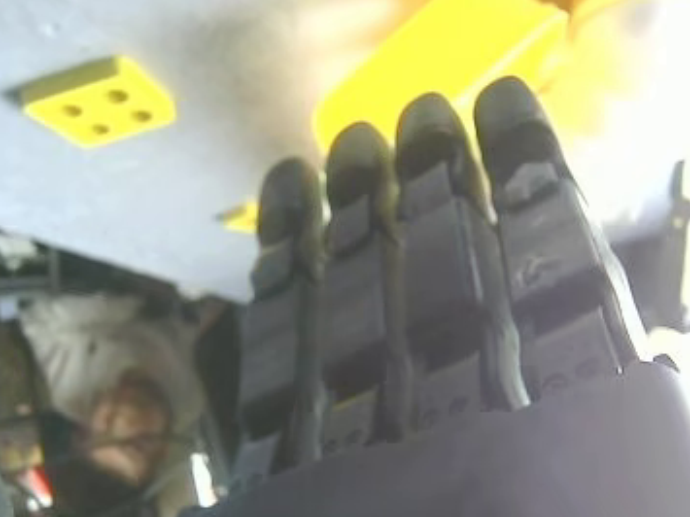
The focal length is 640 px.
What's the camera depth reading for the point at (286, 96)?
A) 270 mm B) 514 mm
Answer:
A) 270 mm
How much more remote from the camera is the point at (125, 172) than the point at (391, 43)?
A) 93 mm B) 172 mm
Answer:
A) 93 mm
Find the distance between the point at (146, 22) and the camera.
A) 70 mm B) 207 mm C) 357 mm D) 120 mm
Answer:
B) 207 mm
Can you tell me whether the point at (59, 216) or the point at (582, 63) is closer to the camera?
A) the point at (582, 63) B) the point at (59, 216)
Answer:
A) the point at (582, 63)
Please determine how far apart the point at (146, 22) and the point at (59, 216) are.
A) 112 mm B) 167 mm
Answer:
B) 167 mm
